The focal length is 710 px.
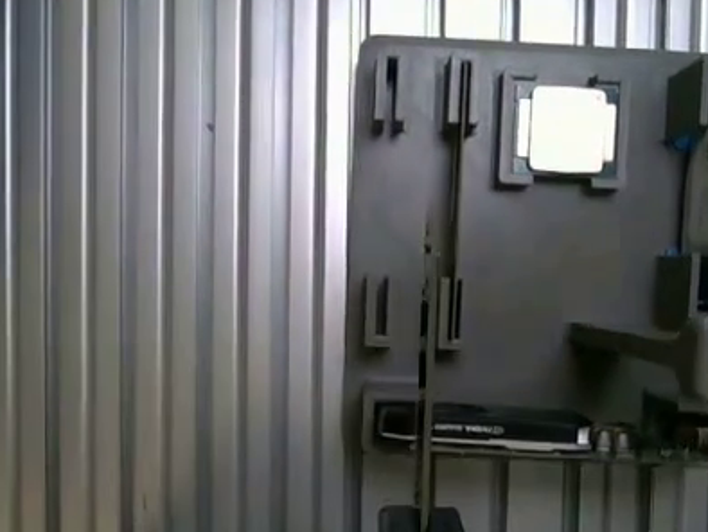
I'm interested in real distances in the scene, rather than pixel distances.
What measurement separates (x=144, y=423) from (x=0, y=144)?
0.164 meters

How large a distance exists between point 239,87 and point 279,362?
0.481ft

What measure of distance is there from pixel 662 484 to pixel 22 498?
1.126 feet

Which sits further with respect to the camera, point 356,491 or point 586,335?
point 356,491

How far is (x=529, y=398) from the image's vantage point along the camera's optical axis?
14.38 inches

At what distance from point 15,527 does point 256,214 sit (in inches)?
8.23

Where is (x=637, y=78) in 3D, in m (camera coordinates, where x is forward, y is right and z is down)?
(0.374, 0.147, -0.097)

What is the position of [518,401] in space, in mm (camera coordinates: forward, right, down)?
(365, 86, 71)

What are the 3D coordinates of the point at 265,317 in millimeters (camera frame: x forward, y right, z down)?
(373, -47, 27)

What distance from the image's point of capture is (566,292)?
0.368 m

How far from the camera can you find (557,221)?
1.213 ft

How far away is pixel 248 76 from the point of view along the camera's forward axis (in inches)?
14.99

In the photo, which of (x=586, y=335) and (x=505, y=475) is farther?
(x=505, y=475)

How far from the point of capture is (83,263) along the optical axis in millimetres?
373

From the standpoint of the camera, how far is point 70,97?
1.238ft

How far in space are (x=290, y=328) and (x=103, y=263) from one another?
10.4 centimetres

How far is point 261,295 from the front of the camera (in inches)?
14.69

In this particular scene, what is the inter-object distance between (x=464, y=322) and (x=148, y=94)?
0.204 m

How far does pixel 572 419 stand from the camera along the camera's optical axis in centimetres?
30.6

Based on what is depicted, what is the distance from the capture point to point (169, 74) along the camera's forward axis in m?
0.383
